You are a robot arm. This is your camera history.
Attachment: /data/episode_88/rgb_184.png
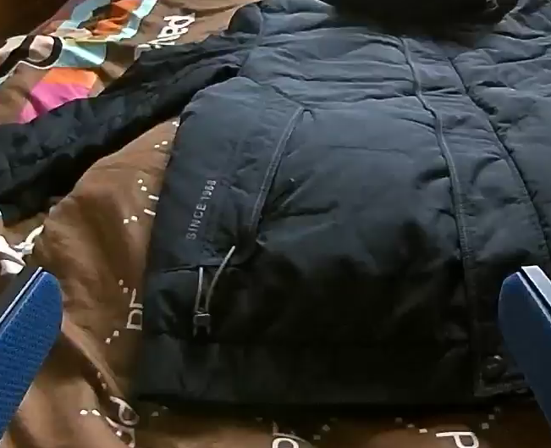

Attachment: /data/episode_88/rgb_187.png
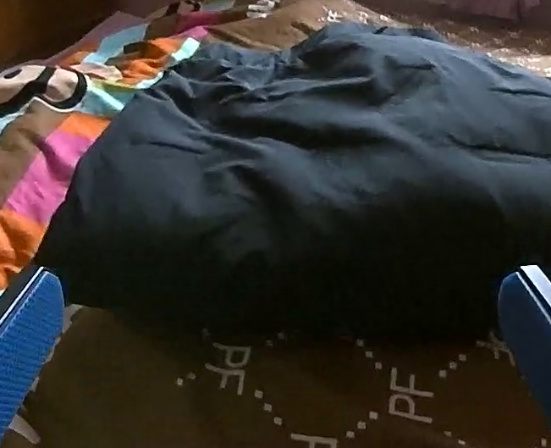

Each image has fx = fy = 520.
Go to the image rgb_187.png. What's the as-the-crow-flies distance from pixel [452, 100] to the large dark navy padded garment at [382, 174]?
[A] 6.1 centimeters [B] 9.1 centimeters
[B] 9.1 centimeters
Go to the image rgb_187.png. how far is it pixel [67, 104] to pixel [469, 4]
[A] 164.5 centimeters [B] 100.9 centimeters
[B] 100.9 centimeters
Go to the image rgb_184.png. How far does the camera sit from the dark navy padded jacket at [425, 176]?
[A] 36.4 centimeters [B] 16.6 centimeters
[A] 36.4 centimeters
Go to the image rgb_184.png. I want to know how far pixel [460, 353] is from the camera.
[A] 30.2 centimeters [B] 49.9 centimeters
[A] 30.2 centimeters
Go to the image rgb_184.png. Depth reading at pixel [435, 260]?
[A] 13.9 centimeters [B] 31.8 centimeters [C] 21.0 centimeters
[B] 31.8 centimeters
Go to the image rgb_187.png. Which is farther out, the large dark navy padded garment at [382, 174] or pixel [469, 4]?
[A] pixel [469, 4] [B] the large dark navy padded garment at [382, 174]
[A] pixel [469, 4]
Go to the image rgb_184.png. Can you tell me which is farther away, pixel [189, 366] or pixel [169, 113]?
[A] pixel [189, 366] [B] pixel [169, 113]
[B] pixel [169, 113]
